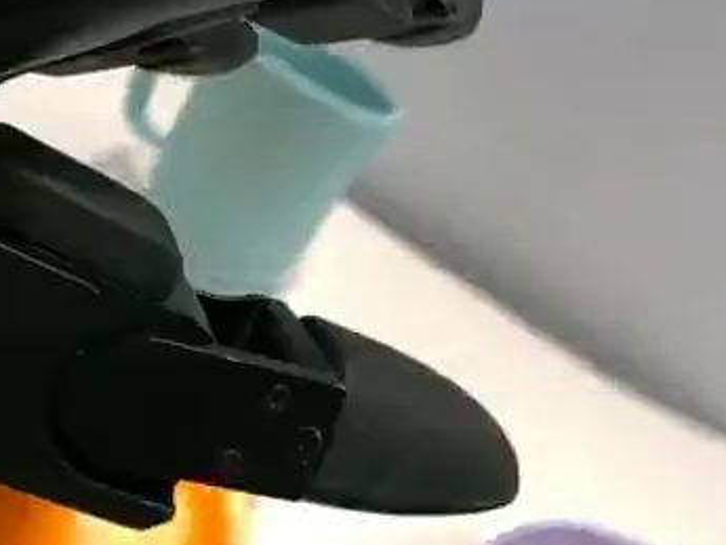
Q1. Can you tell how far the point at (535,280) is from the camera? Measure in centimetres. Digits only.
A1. 49.4

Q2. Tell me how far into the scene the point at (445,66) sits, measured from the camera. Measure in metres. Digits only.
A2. 0.446

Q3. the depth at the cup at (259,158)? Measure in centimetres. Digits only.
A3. 28.2

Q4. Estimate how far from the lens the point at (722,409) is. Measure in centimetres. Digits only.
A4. 51.1

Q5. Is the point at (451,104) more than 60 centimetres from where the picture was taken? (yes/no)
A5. no

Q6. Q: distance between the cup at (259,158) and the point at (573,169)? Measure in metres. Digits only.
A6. 0.230

